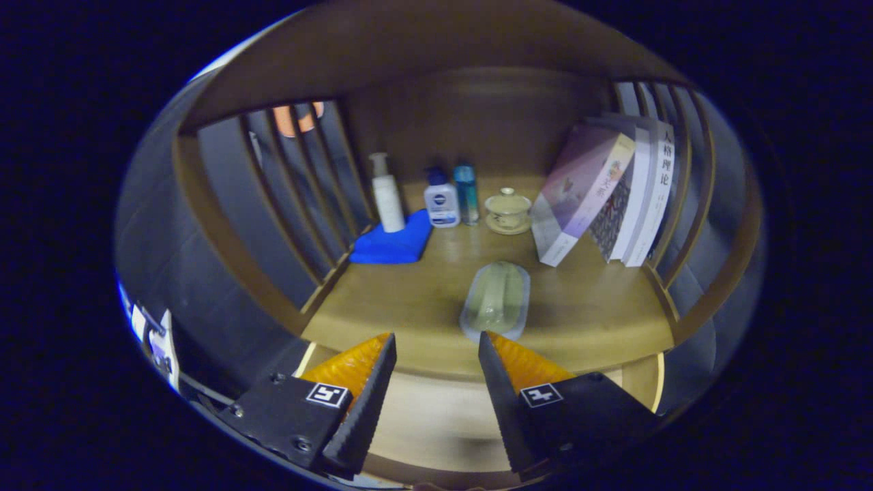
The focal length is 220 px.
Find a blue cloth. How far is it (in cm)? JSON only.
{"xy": [383, 247], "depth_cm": 37.0}
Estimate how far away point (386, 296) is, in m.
0.306
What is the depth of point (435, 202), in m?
0.400
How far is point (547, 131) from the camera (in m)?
0.300
